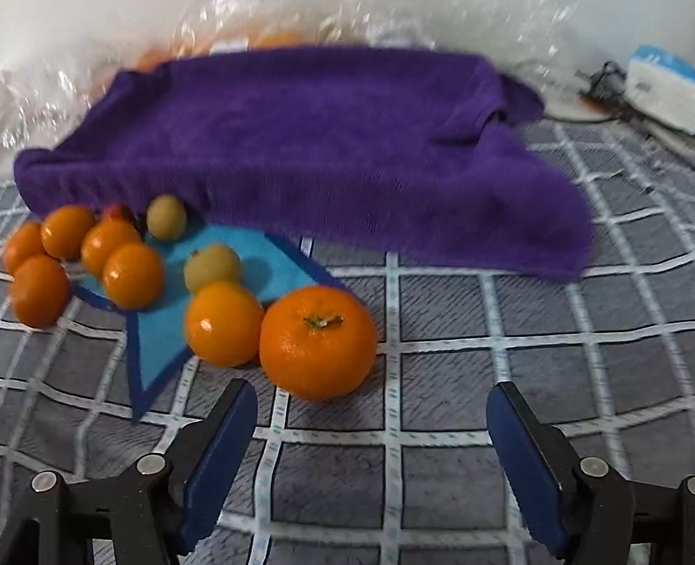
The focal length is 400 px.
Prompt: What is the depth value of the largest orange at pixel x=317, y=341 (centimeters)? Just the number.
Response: 12.7

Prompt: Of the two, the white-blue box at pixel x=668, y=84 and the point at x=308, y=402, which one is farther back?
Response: white-blue box at pixel x=668, y=84

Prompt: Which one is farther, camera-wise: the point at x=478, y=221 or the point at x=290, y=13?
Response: point at x=290, y=13

